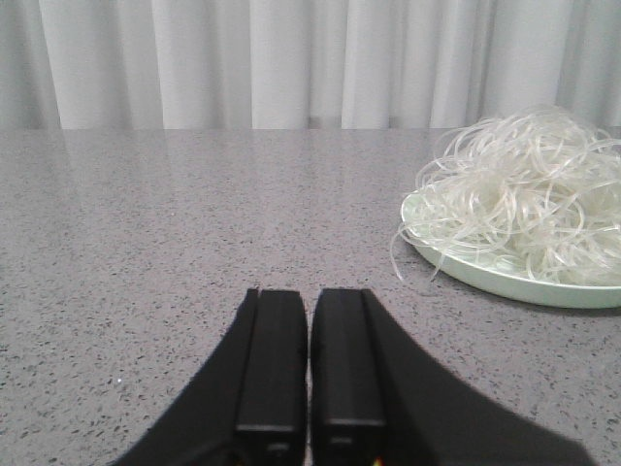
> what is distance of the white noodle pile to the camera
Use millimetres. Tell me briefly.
298 mm or so.
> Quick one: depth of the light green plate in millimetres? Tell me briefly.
280 mm.
